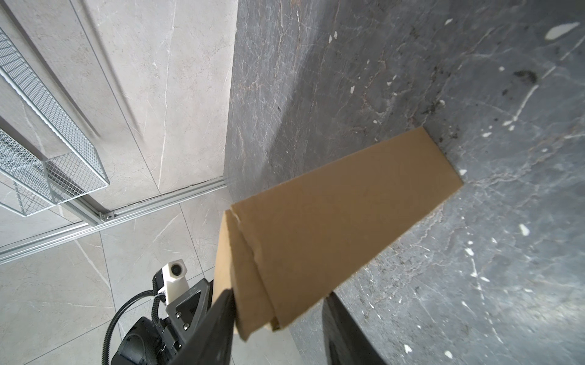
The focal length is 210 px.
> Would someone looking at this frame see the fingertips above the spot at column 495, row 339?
yes
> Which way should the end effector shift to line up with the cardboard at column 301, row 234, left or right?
right
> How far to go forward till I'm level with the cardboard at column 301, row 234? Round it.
1 centimeter
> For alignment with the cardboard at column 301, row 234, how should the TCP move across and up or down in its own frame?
1.1 cm right / 2.6 cm up
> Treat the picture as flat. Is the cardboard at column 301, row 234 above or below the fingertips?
above
